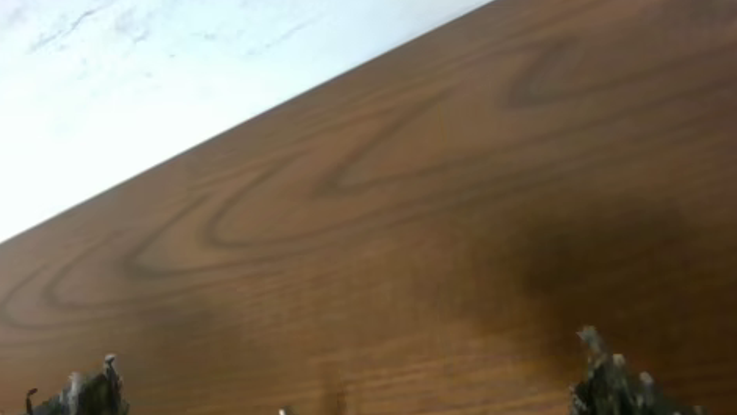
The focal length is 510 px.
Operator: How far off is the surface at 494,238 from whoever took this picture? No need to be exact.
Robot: 27 centimetres.
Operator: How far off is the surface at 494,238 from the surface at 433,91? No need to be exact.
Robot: 12 centimetres.
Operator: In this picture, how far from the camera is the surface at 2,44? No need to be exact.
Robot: 36 centimetres.
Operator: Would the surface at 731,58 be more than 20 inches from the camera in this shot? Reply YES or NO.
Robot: NO.
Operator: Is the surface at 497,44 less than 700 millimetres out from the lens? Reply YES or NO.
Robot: YES.
